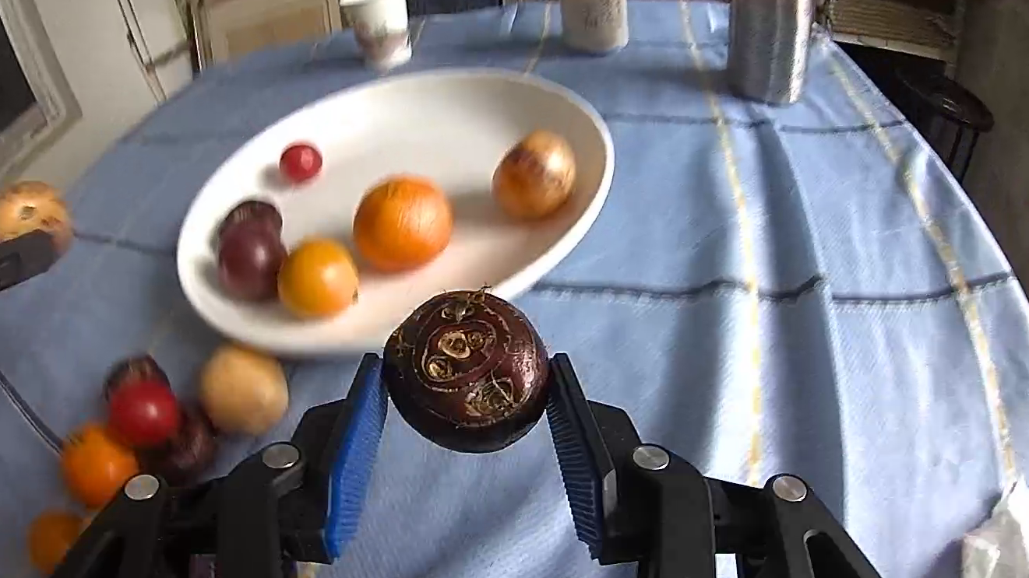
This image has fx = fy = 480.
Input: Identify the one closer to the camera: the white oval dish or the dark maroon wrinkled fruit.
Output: the dark maroon wrinkled fruit
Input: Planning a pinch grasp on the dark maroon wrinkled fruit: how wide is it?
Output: 1.6 inches
